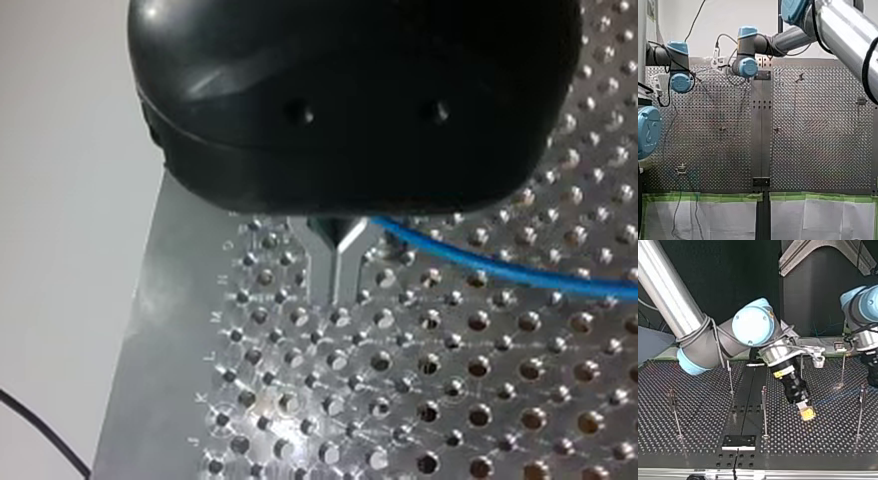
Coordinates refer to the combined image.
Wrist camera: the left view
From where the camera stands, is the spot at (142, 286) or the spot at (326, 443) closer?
The spot at (326, 443), by the look of it.
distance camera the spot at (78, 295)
Looks like 32.3 cm.
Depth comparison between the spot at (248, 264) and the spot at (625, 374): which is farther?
The spot at (248, 264), I'd say.
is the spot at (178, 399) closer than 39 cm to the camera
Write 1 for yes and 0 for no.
1
